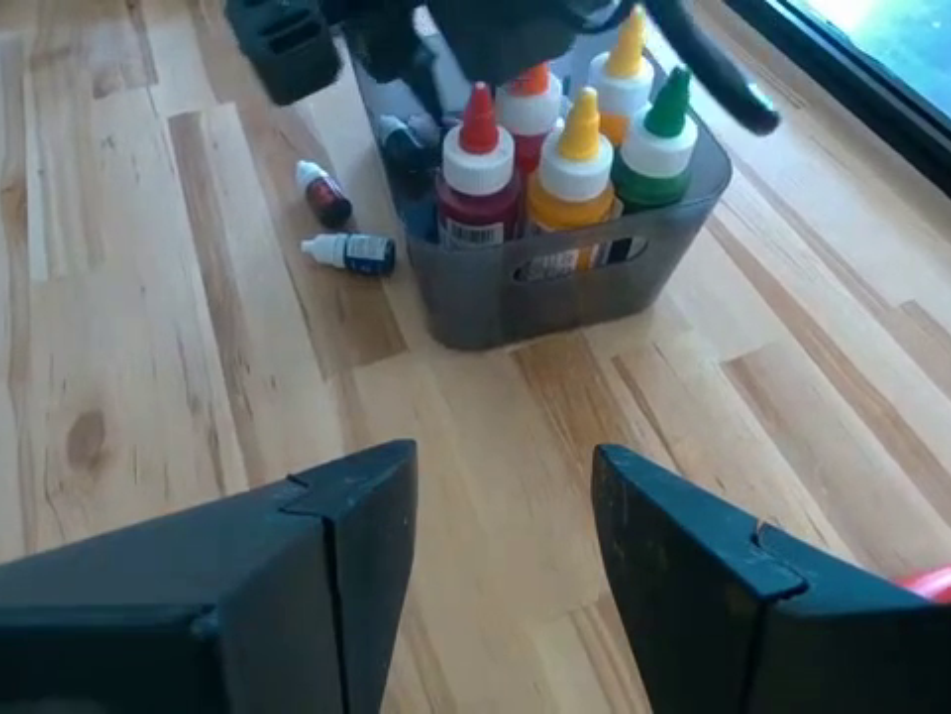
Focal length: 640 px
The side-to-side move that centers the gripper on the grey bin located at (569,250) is 0.035 metres right.
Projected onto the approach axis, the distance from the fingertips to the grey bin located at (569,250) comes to 0.152 metres.
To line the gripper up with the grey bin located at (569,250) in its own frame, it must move 0.007 metres up.
